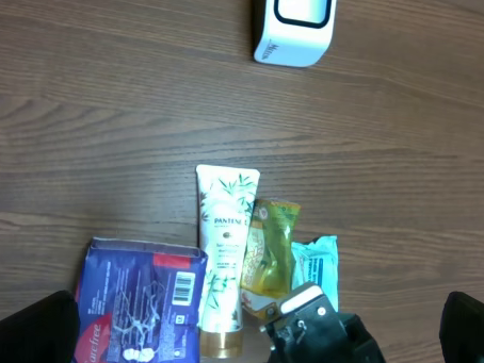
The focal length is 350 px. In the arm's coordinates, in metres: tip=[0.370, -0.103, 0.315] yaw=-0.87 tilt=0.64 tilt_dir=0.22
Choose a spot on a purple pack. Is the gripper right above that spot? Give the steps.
Purple pack: at (140, 287)
Where the gripper would land: (162, 246)
Error right in the picture ≈ -0.022 m
Error up in the picture ≈ -0.039 m
Picture right, in the arm's axes = (cos(yaw), sin(yaw)) = (cos(-0.87), sin(-0.87)) = (0.645, -0.764)
Picture up, in the arm's axes = (-sin(yaw), cos(yaw)) = (0.764, 0.645)
Move = error right × picture right + error up × picture up = -0.022 × (0.645, -0.764) + (-0.039) × (0.764, 0.645) = (-0.044, -0.008) m
Target = tip + move = (0.370, -0.103) + (-0.044, -0.008) = (0.326, -0.111) m
Length of the move = √((-0.044)² + (-0.008)²) = 0.045 m
Lined up (within 0.02 m)? 0.045 ≥ 0.02, so no
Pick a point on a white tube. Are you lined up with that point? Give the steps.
White tube: at (227, 183)
Where the gripper would land: (162, 246)
Error right in the picture ≈ 0.073 m
Error up in the picture ≈ 0.072 m
Picture right, in the arm's axes = (cos(yaw), sin(yaw)) = (cos(-0.87), sin(-0.87)) = (0.645, -0.764)
Picture up, in the arm's axes = (-sin(yaw), cos(yaw)) = (0.764, 0.645)
Move = error right × picture right + error up × picture up = 0.073 × (0.645, -0.764) + 0.072 × (0.764, 0.645) = (0.102, -0.009) m
Target = tip + move = (0.370, -0.103) + (0.102, -0.009) = (0.472, -0.112) m
Length of the move = √(0.102² + (-0.009)²) = 0.102 m
Lined up (within 0.02 m)? 0.102 ≥ 0.02, so no
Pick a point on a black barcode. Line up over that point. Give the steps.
Black barcode: at (184, 281)
Where the gripper would land: (162, 246)
Error right in the picture ≈ 0.021 m
Error up in the picture ≈ -0.035 m
Picture right, in the arm's axes = (cos(yaw), sin(yaw)) = (cos(-0.87), sin(-0.87)) = (0.645, -0.764)
Picture up, in the arm's axes = (-sin(yaw), cos(yaw)) = (0.764, 0.645)
Move = error right × picture right + error up × picture up = 0.021 × (0.645, -0.764) + (-0.035) × (0.764, 0.645) = (-0.013, -0.039) m
Target = tip + move = (0.370, -0.103) + (-0.013, -0.039) = (0.357, -0.142) m
Length of the move = √((-0.013)² + (-0.039)²) = 0.041 m
Lined up to begin with (within 0.02 m)? 0.041 ≥ 0.02, so no
